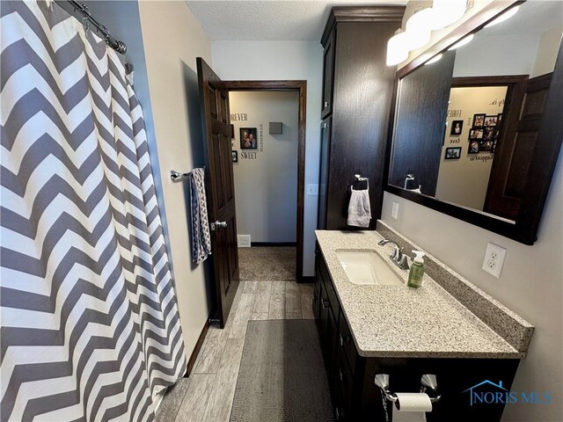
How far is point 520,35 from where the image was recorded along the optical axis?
79 centimetres

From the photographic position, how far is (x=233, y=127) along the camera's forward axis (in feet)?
10.3

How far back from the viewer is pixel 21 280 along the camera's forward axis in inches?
24.2

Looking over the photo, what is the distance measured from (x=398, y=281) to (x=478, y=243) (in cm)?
42

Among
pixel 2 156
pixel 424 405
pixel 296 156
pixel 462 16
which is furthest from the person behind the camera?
pixel 296 156

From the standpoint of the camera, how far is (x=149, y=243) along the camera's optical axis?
3.73 ft

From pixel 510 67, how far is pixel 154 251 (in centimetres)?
173

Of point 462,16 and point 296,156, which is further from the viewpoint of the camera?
point 296,156

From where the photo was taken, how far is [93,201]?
32.4 inches

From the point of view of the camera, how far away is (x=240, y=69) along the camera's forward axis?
2.09 metres

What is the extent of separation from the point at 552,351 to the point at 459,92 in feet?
3.40

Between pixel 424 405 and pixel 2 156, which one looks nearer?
pixel 2 156

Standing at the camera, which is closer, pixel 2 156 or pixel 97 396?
pixel 2 156

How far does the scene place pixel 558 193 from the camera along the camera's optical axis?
65 centimetres

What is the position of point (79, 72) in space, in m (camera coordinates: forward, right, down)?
(0.76, -0.69, -0.47)

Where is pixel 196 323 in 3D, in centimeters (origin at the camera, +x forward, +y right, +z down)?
(174, -66, 88)

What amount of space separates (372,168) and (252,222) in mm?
2194

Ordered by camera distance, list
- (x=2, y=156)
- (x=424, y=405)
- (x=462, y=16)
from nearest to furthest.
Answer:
1. (x=2, y=156)
2. (x=424, y=405)
3. (x=462, y=16)

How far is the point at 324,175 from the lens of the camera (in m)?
2.00

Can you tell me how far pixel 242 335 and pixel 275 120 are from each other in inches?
104

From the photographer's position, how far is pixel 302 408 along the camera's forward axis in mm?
1341

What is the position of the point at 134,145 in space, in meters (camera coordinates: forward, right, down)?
(1.03, -0.68, -0.30)

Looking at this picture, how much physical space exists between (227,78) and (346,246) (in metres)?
1.87
